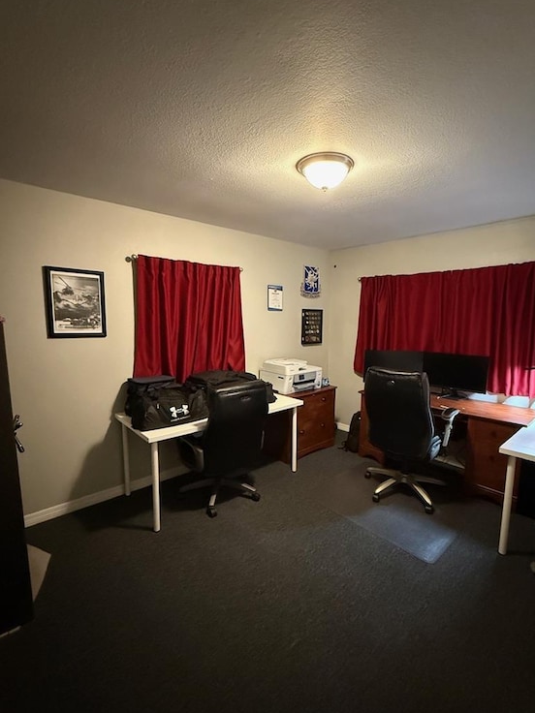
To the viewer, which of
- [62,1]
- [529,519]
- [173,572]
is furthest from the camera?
[529,519]

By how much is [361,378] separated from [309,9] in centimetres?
360

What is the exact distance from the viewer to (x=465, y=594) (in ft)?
5.61

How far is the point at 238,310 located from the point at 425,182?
1934 mm

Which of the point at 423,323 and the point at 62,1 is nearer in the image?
the point at 62,1

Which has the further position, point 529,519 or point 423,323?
point 423,323

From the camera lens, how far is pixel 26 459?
2.39 metres

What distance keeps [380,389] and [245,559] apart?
1523 mm

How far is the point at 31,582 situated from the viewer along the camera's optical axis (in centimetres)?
176

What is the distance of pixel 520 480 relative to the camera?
2417 mm

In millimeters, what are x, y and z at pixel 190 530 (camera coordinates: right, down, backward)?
(-544, 1245, -2305)

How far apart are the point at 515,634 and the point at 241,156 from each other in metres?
2.80

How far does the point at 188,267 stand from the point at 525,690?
3269 millimetres

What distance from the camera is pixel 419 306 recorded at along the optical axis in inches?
137

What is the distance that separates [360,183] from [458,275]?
5.53ft

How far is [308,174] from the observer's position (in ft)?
6.08

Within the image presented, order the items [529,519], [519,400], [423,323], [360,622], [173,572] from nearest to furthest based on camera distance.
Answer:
[360,622]
[173,572]
[529,519]
[519,400]
[423,323]

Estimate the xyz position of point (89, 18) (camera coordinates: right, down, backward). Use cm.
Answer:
(-53, -101, -101)

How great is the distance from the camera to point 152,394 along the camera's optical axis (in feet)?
8.17

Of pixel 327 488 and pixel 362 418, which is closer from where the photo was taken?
pixel 327 488

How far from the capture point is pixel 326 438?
3723mm

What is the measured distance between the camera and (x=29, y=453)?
94.0 inches

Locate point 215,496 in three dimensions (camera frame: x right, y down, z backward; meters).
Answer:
(-0.40, 1.11, -2.55)
